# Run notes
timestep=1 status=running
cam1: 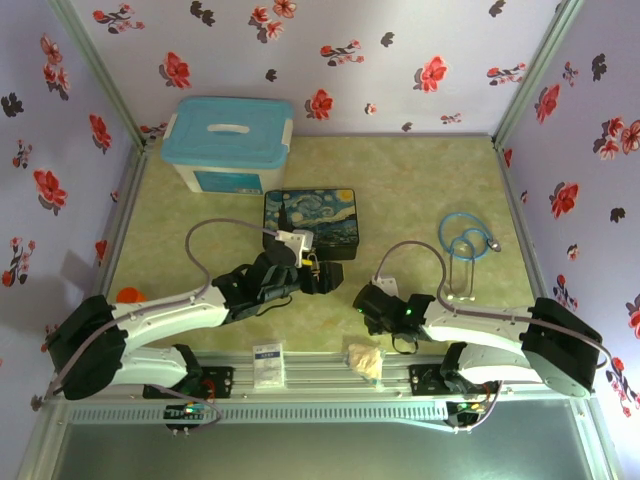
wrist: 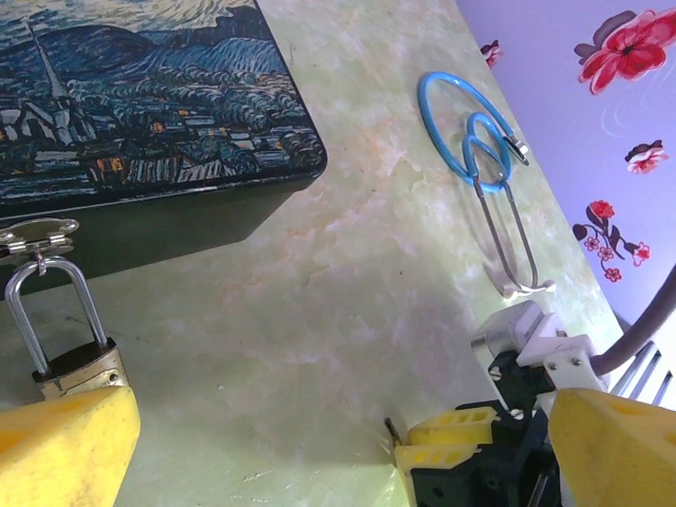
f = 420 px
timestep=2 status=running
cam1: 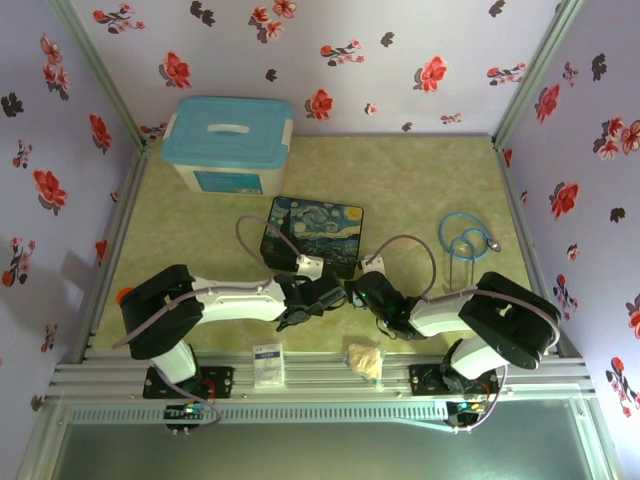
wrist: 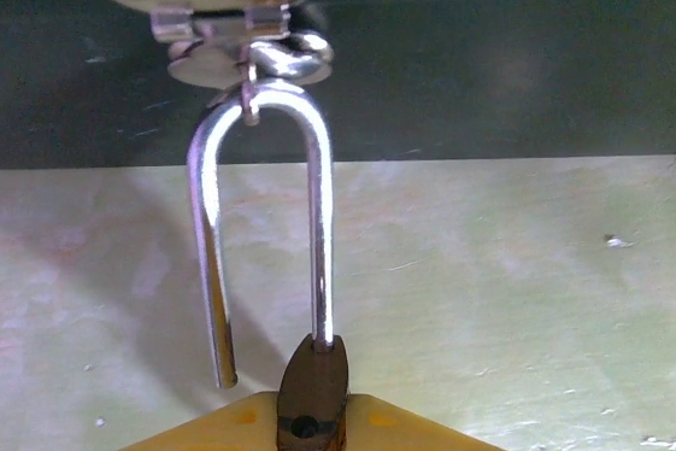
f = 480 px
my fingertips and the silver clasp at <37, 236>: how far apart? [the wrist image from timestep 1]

10.5 cm.

